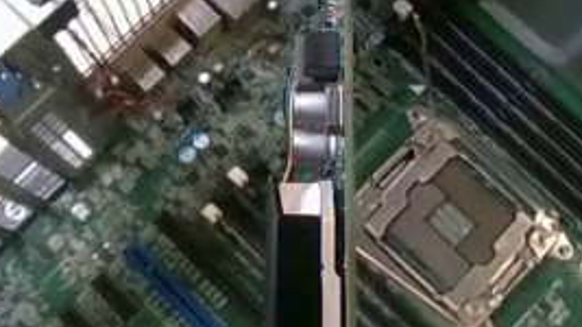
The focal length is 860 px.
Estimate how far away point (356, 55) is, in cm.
42.5
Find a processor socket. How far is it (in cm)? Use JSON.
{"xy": [450, 234], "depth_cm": 40.7}
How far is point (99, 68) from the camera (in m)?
0.389
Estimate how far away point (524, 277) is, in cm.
40.3
